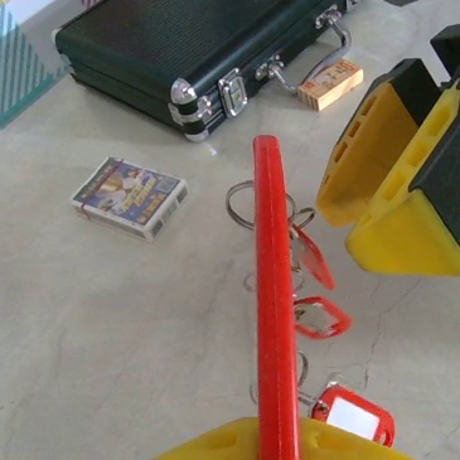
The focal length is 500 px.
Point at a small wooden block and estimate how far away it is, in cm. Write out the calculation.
Pixel: (342, 77)
Opposite edges: (304, 102), (358, 67)
Size in the image = √((358 − 304)² + (102 − 67)²) = 64 px
Actual size ≈ 6.3 cm
Distance from the camera = focal length × actual size / size in the image = 500 × 6.3 / 64 = 49.2 cm
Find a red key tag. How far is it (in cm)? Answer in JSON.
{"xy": [311, 257], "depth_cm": 36.7}
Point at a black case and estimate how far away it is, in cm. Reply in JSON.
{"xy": [177, 43], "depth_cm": 44.8}
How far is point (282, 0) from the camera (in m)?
0.465
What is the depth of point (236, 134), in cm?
46.7
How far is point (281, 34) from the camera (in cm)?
46.9
